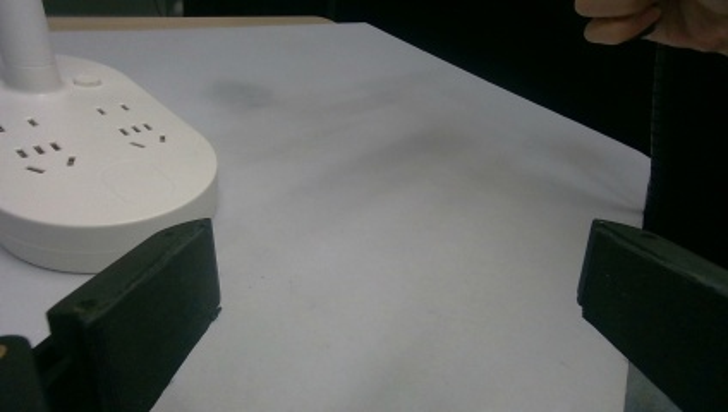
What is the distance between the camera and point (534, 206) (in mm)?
315

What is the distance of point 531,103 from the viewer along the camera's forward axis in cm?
53.2

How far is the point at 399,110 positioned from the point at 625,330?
0.349m

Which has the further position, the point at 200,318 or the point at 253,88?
the point at 253,88

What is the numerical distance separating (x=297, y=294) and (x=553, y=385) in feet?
0.445

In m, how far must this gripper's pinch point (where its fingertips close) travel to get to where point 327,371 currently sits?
0.084

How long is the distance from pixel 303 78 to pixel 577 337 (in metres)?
0.336

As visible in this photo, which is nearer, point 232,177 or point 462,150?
point 232,177

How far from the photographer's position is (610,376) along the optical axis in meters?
0.198

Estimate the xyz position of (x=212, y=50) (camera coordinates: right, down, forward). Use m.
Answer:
(-0.158, -0.162, 0.385)

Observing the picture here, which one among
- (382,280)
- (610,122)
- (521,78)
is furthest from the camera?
(521,78)

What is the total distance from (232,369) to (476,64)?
647 mm

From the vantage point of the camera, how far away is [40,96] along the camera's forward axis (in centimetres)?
20.4

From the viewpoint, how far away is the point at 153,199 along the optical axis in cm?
16.9

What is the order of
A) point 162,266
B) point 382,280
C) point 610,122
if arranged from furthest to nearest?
point 610,122, point 382,280, point 162,266

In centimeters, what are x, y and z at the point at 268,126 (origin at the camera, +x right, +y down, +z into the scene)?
(-7.8, -6.5, 30.3)

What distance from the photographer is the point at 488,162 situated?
1.166 feet

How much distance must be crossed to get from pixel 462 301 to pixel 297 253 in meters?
0.097

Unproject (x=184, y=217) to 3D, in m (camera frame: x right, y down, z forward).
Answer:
(-0.085, 0.005, 0.175)

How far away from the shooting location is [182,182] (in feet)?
0.600

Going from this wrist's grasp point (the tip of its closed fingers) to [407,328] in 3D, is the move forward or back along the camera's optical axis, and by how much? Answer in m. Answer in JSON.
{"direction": "forward", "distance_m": 0.075}

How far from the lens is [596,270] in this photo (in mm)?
72

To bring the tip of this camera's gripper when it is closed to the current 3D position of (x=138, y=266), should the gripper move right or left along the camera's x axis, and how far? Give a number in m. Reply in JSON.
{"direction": "left", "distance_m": 0.051}

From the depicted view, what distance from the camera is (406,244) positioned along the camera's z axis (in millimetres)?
236

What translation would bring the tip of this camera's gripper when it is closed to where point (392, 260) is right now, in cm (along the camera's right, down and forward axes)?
(0.7, 2.5, 10.9)

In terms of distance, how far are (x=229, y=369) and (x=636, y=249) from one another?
146 millimetres
